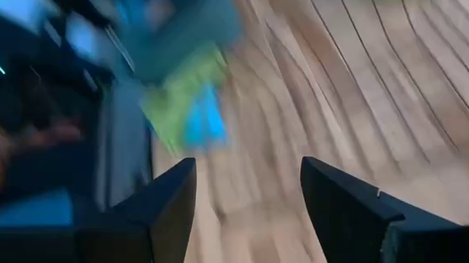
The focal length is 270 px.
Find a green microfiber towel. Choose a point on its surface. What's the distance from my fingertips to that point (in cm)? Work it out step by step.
Where the fingertips would meet: at (253, 168), depth ~ 10.9 cm
Green microfiber towel: at (167, 103), depth ~ 54.9 cm
Ahead = object depth - fingertip depth = 54.9 - 10.9 = 44.0 cm
Right of the fingertips ~ -12.8 cm
Down from the fingertips ~ -5.5 cm
Total distance = sqrt(ahead**2 + right**2 + down**2) = sqrt(44.0**2 + (-12.8)**2 + (-5.5)**2) = 46.2 cm
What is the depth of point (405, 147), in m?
0.304
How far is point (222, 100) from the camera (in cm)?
51.4
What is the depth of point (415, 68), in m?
0.326
